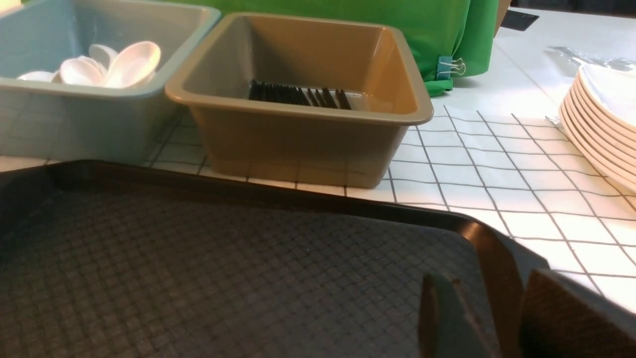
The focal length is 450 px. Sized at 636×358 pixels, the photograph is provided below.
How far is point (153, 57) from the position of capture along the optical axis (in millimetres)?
523

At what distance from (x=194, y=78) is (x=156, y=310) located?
216 mm

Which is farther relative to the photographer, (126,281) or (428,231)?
(428,231)

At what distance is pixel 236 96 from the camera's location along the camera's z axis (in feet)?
1.843

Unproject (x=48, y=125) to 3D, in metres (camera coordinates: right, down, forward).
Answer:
(-0.247, -0.055, 0.402)

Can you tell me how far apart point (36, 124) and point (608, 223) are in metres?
0.533

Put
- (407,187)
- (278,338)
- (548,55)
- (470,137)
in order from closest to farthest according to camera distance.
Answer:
(278,338) → (407,187) → (470,137) → (548,55)

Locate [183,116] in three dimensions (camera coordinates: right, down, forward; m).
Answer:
(-0.174, -0.087, 0.550)

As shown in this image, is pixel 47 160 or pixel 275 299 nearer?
pixel 275 299

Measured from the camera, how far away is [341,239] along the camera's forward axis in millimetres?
383

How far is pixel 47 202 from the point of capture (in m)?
0.400

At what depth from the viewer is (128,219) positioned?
1.273ft

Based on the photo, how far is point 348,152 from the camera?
1.349 ft

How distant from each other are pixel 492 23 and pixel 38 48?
1.980 ft

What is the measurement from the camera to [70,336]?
28.4 cm

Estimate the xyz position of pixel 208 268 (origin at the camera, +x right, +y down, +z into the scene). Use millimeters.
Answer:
(-89, 62, 344)

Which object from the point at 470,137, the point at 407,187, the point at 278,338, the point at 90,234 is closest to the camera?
the point at 278,338

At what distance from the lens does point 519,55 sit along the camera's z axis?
883 millimetres

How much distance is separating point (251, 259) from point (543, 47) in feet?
2.772

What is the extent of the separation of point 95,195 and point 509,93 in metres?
0.592

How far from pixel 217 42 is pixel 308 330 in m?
0.333

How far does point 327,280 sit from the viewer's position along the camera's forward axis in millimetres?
343
